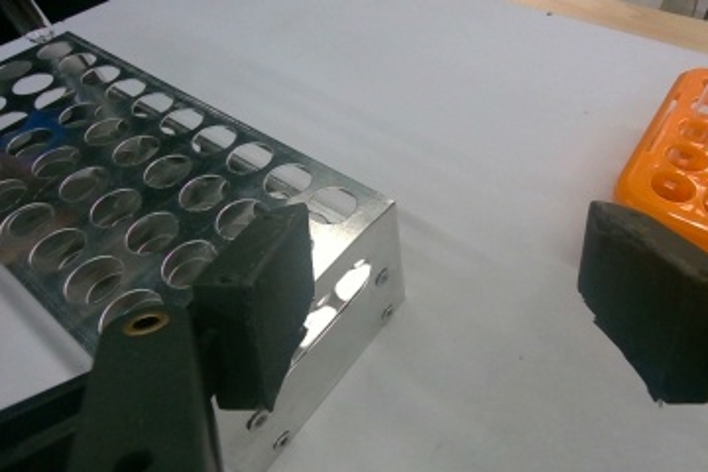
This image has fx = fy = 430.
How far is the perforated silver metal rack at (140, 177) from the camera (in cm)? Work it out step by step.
Physical size ≈ 10.2 cm
Opposite edges: (76, 337), (247, 126)
Apparent size = √((247 − 76)² + (337 − 126)²) = 272 px
Depth = focal length × physical size ÷ apparent size = 430 × 10.2 ÷ 272 = 16.1 cm
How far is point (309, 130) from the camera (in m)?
0.300
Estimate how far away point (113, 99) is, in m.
0.205
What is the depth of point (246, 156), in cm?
17.7
